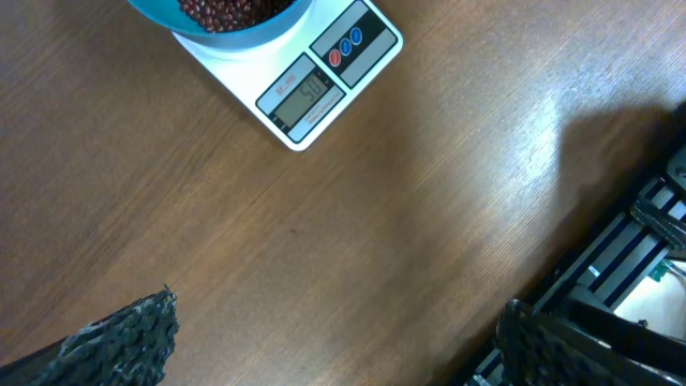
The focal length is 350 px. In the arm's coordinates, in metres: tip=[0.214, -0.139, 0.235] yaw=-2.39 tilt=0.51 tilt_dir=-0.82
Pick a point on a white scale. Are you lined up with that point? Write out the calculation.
White scale: at (296, 82)
Spot straight below the gripper: (342, 241)
Offset right in the image: about -0.044 m
Offset up in the image: about 0.149 m
Image right, in the arm's axes = (cos(yaw), sin(yaw)) = (cos(-2.39), sin(-2.39)) = (-0.731, -0.683)
Image up, in the arm's axes = (-sin(yaw), cos(yaw)) = (0.683, -0.731)
Move = offset right * image right + offset up * image up = -0.044 * (-0.731, -0.683) + 0.149 * (0.683, -0.731) = (0.134, -0.079) m
Goal = tip + move = (0.214, -0.139) + (0.134, -0.079) = (0.348, -0.218) m
Distance to move = sqrt(0.134^2 + (-0.079)^2) = 0.156 m
Lined up (within 0.02 m)? 0.156 >= 0.02, so no
